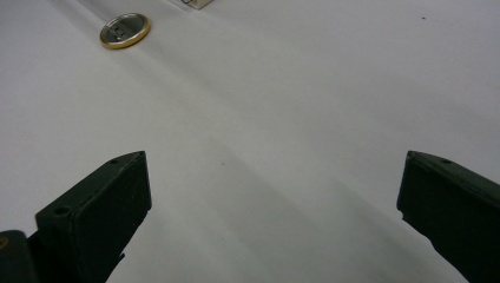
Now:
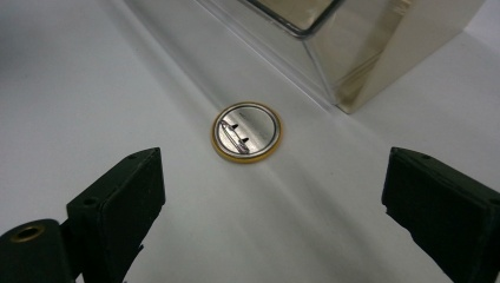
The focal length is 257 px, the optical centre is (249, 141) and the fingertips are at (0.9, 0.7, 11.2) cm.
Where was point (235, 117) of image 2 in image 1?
[117, 24]
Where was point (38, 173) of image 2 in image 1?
out of view
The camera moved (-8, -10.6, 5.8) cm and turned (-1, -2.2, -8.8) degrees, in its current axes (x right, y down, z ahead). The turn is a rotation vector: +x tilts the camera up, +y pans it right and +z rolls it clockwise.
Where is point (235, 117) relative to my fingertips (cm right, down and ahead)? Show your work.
Same point in image 1: (117, 24)
Lens distortion: small
Corrected for the turn = (117, 24) rotated by (1, 2.2, 8.8) degrees = (148, 3)
Parallax in y = 3 - 117 = -114 px
Pixels from centre = 3 - 141 = -138 px
Depth = (focal length * move down - pixels from centre * move ahead) / parallax = (257 * (-10.6) - (-138) * 5.8) / (-114) = (-2724.2 - (-800.4)) / (-114) = -1923.8 / (-114) = 16.9 cm
Right of the camera = (x - centre x) * depth / focal length = (235 - 249) * 16.9 / 257 = -0.9 cm
Down from the camera = (y - centre y) * depth / focal length = (117 - 141) * 16.9 / 257 = -1.6 cm
From the fingertips = (right, down, depth) - fingertips = (-0.9, -1.6, 16.9) - (0.9, 0.7, 11.2) = (-1.8, -2.3, 5.7) cm
Between the fingers? no
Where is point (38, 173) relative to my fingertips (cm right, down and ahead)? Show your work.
Same point in image 1: out of view, so can't triangulate
Depth: about 15.7 cm
Right of the camera = (x - centre x) * depth / focal length = (38 - 249) * 15.7 / 257 = -12.9 cm
Down from the camera = (y - centre y) * depth / focal length = (173 - 141) * 15.7 / 257 = 2.0 cm
From the fingertips = (right, down, depth) - fingertips = (-12.9, 2.0, 15.7) - (0.9, 0.7, 11.2) = (-13.8, 1.3, 4.5) cm
Between the fingers? no
